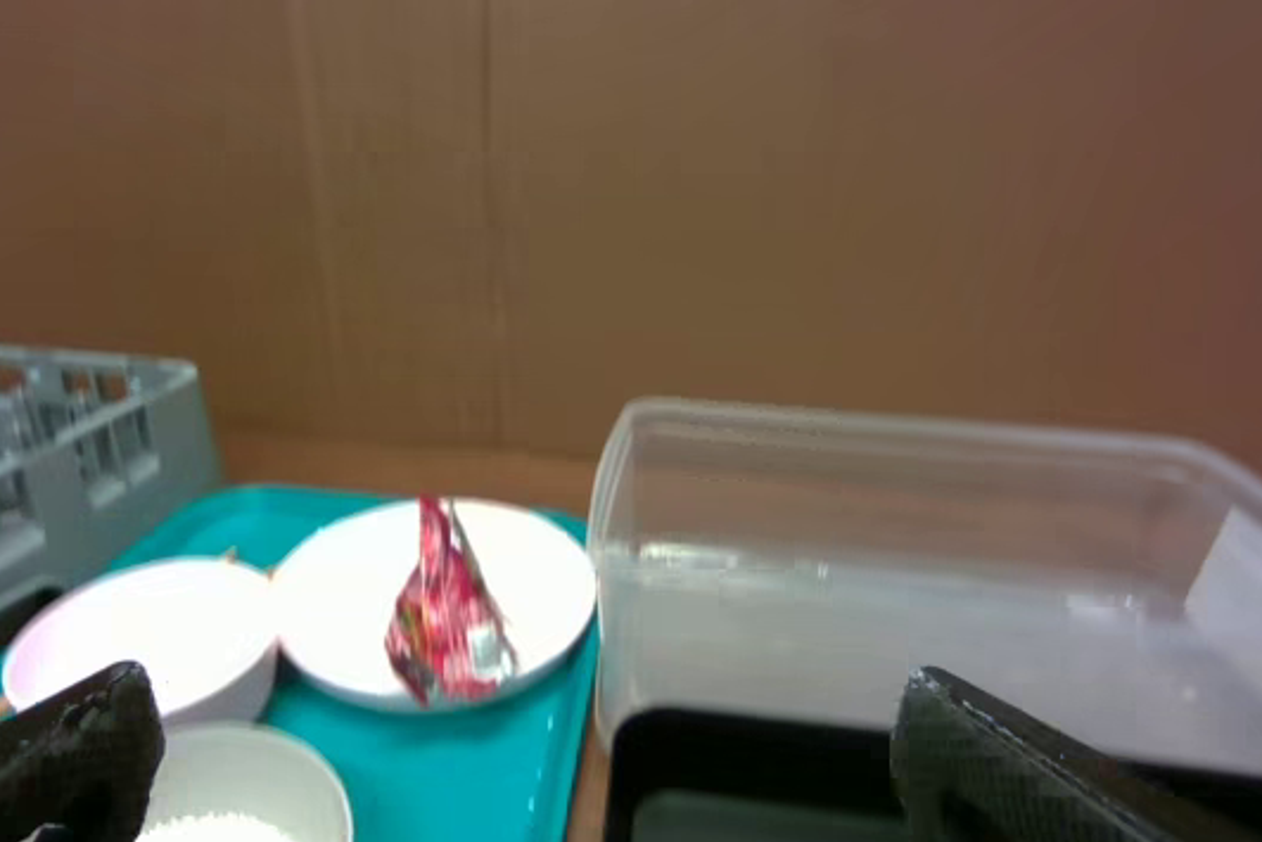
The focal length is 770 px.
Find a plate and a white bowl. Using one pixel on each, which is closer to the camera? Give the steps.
Plate: pixel (342, 572), depth ≈ 46.6 cm
White bowl: pixel (179, 615), depth ≈ 39.9 cm
Comparison: 39.9 < 46.6
Closer to the camera: white bowl
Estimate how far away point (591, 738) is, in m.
0.359
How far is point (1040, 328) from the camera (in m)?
0.535
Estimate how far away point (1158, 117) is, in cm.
46.9
